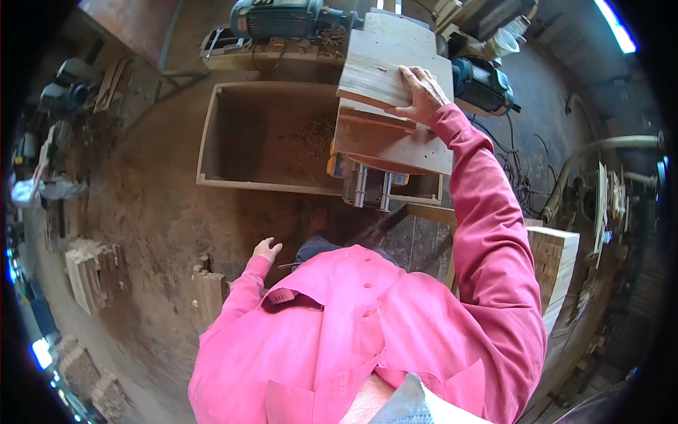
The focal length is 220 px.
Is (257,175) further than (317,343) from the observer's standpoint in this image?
Yes

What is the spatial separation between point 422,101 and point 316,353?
1.594ft

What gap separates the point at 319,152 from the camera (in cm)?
137.1

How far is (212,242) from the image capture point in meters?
1.47

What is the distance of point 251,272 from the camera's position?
1.850 feet

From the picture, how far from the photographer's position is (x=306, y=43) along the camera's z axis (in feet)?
2.69

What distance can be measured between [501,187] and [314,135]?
47.81 inches

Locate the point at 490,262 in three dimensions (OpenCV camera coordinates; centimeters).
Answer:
(22.1, 7.2, 25.9)

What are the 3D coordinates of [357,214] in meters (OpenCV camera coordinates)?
(0.118, 0.005, 1.536)

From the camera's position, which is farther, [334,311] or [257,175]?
[257,175]

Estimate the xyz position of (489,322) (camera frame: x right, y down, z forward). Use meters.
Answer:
(0.186, 0.136, 0.198)

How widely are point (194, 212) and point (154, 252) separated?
63.7 cm

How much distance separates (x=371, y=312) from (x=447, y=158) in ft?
1.55

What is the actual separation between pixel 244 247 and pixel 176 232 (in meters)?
0.60

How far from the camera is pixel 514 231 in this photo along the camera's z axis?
0.875 ft

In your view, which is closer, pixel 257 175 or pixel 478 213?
pixel 478 213

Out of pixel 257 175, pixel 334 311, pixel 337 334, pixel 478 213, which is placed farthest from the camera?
pixel 257 175

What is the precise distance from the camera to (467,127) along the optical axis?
0.37 m

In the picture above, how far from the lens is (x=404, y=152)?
21.10 inches

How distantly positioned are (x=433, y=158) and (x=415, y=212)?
1.09 meters

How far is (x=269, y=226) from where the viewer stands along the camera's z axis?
1515 millimetres

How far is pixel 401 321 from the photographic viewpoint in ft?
0.80

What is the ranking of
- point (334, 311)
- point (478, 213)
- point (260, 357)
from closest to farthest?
point (260, 357), point (334, 311), point (478, 213)
